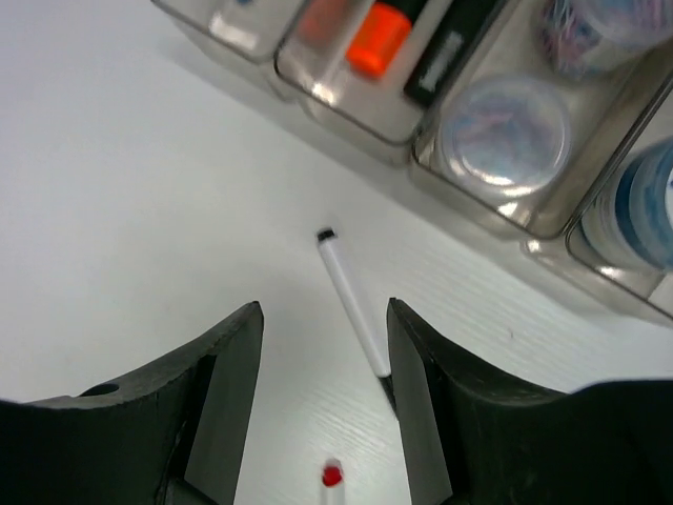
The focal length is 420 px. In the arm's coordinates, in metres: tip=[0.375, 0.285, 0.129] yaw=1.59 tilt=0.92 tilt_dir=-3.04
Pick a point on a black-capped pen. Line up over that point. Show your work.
Black-capped pen: pixel (351, 310)
Where the gripper would land: (349, 294)
Gap right in the picture ≈ 0.001 m
Gap up in the picture ≈ -0.010 m
Picture right, in the arm's axes = (cos(yaw), sin(yaw)) = (cos(1.59), sin(1.59)) = (-0.019, 1.000)
Picture up, in the arm's axes = (-sin(yaw), cos(yaw)) = (-1.000, -0.019)
Move = gap right × picture right + gap up × picture up = 0.001 × (-0.019, 1.000) + (-0.010) × (-1.000, -0.019) = (0.010, 0.001) m
Target = tip + move = (0.375, 0.285) + (0.010, 0.001) = (0.385, 0.286) m
Length of the move = √(0.010² + 0.001²) = 0.010 m
Lined up before the move (within 0.02 m)? 0.010 < 0.02, so yes
